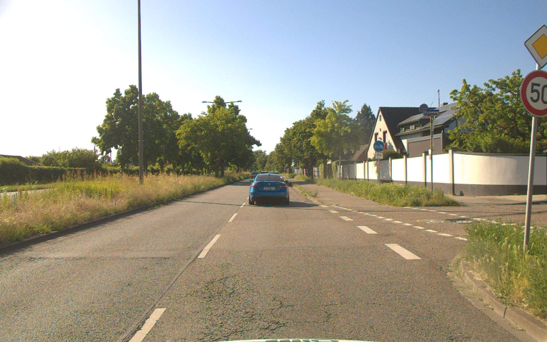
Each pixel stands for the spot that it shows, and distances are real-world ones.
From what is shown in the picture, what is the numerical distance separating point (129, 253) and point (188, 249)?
109 cm

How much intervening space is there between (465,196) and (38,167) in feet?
168

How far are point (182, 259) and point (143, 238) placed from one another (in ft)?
9.51

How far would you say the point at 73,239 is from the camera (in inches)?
404

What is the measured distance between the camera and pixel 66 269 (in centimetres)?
716

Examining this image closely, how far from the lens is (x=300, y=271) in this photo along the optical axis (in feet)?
22.5

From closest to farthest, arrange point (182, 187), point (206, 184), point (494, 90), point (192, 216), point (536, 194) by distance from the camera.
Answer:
point (192, 216) → point (536, 194) → point (494, 90) → point (182, 187) → point (206, 184)

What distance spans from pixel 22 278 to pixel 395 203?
14.9 meters

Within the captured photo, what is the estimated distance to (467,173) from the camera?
21211mm

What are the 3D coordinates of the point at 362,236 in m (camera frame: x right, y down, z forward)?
(1.89, 1.46, 10.31)

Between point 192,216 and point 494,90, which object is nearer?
point 192,216

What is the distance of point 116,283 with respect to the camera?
644 cm

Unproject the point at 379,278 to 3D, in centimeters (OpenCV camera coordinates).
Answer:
(142, 146, 643)

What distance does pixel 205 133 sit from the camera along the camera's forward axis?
56.0 meters

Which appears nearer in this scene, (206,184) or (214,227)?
(214,227)

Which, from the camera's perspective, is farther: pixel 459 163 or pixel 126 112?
pixel 126 112

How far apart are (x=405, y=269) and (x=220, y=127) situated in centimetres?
5117

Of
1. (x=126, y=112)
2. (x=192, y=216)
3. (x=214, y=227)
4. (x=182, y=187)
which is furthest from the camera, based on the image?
(x=126, y=112)

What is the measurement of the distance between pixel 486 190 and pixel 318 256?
48.7 ft

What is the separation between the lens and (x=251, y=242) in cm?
976

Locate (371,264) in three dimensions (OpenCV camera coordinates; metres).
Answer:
(1.49, 1.45, 7.29)

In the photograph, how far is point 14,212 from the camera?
35.8ft

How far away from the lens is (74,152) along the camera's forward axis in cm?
7446
